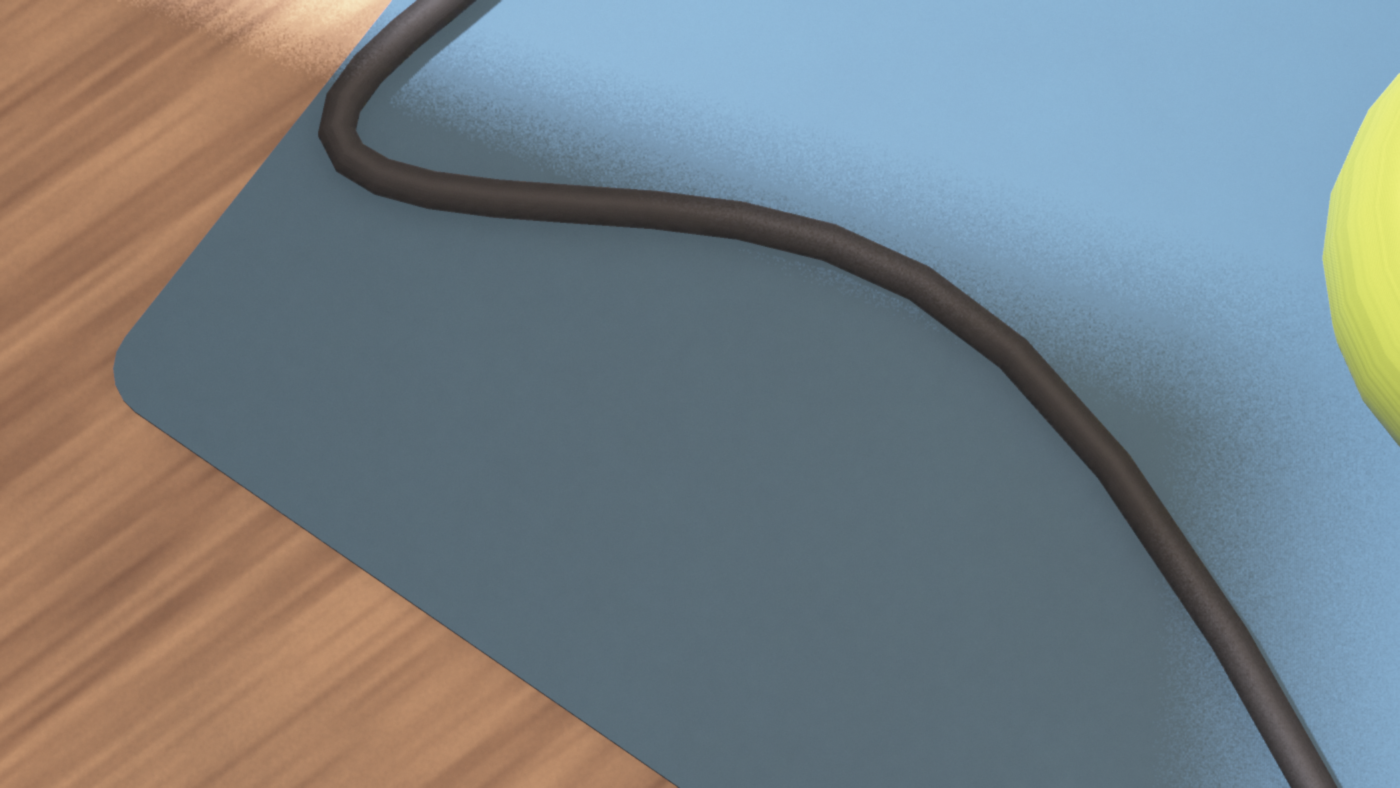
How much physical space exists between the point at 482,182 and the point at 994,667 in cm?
11.0

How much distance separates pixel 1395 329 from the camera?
502 millimetres

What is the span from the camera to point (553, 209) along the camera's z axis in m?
0.56

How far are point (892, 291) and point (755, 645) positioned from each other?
0.06 m

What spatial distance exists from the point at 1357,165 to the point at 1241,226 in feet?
0.16

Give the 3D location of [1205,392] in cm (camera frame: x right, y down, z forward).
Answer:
(7.9, 0.0, 55.3)

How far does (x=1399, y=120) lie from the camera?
1.667ft

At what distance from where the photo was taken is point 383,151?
0.56m

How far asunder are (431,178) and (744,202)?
4.9 cm

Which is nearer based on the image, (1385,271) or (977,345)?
(1385,271)

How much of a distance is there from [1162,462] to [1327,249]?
0.154ft

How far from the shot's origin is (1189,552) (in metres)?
0.54

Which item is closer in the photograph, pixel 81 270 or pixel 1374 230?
pixel 1374 230

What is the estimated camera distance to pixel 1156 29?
572mm

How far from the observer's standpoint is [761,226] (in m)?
0.56

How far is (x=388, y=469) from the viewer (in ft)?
1.80

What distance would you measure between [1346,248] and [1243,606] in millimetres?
62

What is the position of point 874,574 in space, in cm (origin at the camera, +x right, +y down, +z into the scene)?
(2.7, 2.8, 54.3)

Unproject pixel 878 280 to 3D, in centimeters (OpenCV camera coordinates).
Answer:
(2.8, -1.8, 55.4)

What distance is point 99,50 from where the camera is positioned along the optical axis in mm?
570
